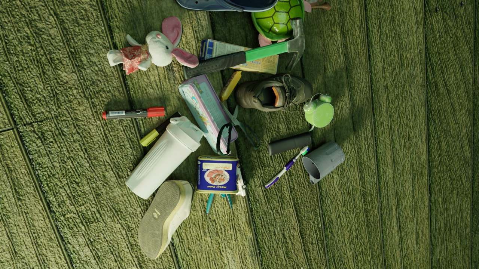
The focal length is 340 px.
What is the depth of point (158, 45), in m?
0.756
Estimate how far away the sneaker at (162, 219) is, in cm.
91.1
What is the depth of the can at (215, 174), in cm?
93.0
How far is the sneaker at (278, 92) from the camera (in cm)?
92.4
